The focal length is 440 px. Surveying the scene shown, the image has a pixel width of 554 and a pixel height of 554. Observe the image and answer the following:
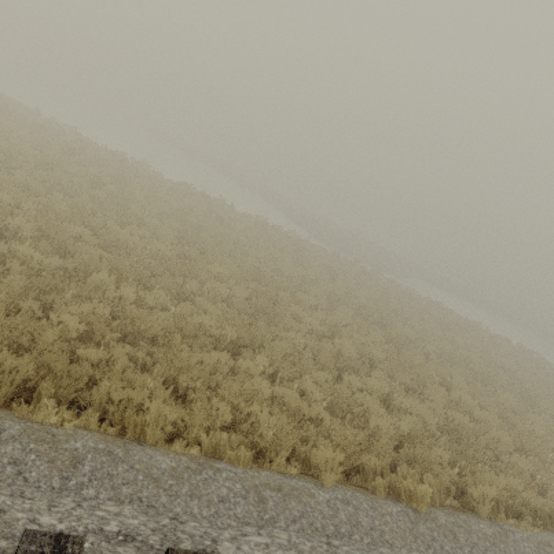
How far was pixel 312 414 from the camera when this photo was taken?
291 inches

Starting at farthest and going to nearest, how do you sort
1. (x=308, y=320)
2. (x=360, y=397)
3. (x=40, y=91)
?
1. (x=40, y=91)
2. (x=308, y=320)
3. (x=360, y=397)

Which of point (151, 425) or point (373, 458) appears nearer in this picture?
point (151, 425)

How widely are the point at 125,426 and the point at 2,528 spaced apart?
6.71 ft

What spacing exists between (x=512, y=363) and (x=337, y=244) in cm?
2106

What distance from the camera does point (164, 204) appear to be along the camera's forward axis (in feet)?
62.5

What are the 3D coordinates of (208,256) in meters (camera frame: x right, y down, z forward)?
(-2.09, -0.62, 13.68)

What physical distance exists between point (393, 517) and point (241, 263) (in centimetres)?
1105

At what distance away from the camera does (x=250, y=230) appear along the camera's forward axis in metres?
22.0

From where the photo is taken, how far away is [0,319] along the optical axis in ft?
18.9

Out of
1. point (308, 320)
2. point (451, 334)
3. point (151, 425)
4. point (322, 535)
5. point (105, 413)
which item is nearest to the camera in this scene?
point (322, 535)

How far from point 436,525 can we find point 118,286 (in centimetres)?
709

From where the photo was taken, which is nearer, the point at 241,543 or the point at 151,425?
the point at 241,543

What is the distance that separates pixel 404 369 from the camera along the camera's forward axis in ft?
40.8

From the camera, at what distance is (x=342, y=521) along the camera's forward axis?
5193 mm

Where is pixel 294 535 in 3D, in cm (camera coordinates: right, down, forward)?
(20, 270, 457)

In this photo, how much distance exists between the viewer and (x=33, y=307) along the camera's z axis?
6.83 meters

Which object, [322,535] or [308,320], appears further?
[308,320]

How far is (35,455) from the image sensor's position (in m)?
4.13

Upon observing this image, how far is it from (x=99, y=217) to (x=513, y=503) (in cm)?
1249

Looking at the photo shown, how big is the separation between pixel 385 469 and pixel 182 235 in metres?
10.5
